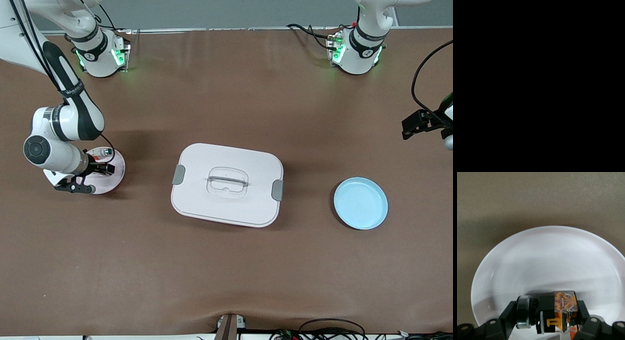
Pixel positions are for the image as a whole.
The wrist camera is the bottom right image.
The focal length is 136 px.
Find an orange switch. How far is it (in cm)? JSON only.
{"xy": [559, 310], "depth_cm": 13.2}
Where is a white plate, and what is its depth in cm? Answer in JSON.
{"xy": [555, 256], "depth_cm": 14.8}
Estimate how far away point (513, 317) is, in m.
0.141
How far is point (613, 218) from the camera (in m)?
0.140
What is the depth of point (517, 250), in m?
0.142
